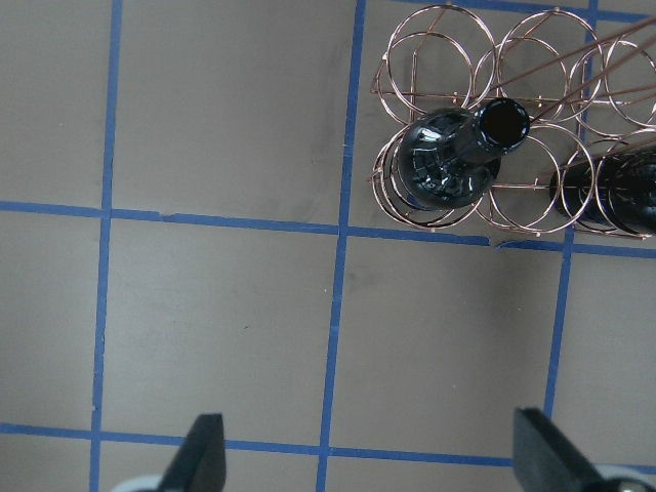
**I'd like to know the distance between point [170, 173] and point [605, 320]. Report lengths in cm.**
About 48.2 centimetres

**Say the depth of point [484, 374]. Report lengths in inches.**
About 20.0 inches

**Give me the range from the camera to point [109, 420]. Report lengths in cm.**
About 50.5 centimetres

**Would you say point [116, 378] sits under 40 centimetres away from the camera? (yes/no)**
No

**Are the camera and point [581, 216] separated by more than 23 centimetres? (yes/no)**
Yes

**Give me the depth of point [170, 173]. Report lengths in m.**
About 0.485 metres

